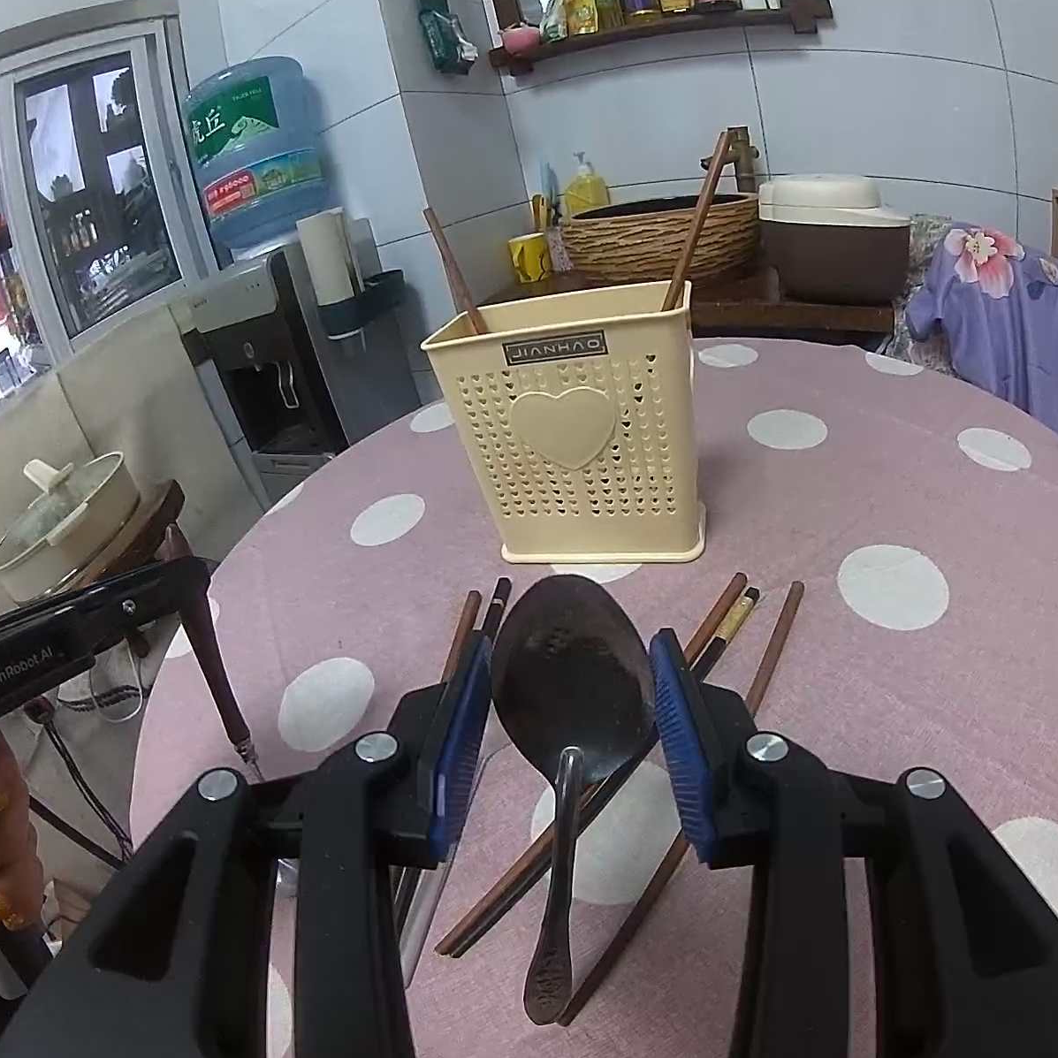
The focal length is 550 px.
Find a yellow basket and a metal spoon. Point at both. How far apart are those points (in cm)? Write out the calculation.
Yellow basket: pixel (573, 399), depth: about 27.7 cm
Metal spoon: pixel (573, 683), depth: about 10.9 cm
Gap across the image: about 9.2 cm
Depth gap = 27.7 - 10.9 = 16.8 cm
Total distance = sqrt(gap across the image^2 + depth gap^2) = sqrt(9.2^2 + 16.8^2) = 19.2 cm
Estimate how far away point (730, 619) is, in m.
0.28
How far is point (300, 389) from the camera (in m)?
0.94
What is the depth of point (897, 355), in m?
0.68
